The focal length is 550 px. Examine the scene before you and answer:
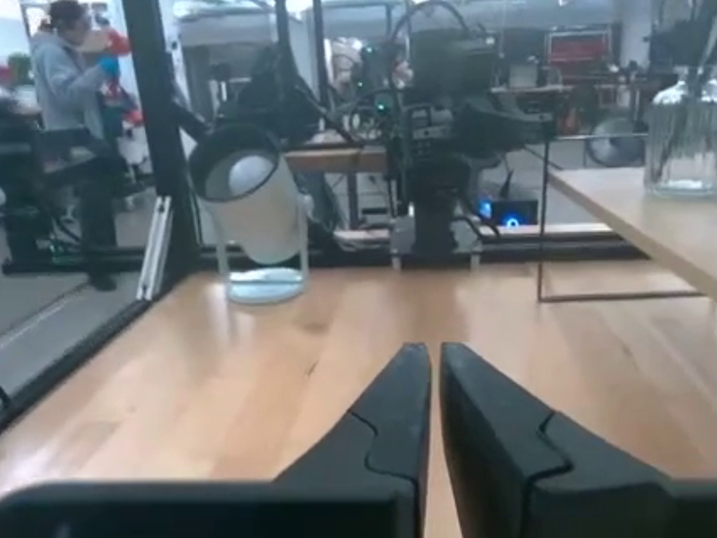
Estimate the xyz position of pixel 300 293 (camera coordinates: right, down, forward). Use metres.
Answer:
(-0.070, 0.030, 0.670)

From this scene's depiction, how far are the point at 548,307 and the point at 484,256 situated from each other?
161mm

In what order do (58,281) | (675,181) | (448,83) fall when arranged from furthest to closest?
(58,281)
(448,83)
(675,181)

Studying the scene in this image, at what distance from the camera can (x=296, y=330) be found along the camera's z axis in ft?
1.889

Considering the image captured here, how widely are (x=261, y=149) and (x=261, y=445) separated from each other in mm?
352

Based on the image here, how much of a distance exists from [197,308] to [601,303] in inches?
18.12

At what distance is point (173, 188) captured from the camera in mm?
747

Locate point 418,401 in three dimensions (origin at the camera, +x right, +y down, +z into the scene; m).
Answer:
(0.008, 0.019, 0.076)

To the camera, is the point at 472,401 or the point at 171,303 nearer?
the point at 472,401

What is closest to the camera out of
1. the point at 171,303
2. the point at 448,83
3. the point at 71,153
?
the point at 448,83

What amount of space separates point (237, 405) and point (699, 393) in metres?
0.370

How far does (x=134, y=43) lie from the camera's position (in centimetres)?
69.2

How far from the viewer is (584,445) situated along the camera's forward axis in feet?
0.208

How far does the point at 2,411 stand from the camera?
45.6 cm

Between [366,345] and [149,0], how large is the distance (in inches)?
19.75

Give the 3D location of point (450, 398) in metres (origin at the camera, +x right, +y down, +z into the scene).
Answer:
(0.016, 0.023, 0.095)

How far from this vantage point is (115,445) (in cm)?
40.9

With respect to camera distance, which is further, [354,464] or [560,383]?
[560,383]

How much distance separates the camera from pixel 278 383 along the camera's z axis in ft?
1.571

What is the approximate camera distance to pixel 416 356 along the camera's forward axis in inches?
3.77

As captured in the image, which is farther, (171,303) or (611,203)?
(171,303)

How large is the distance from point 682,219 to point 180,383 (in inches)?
16.67

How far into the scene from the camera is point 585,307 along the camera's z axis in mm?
577
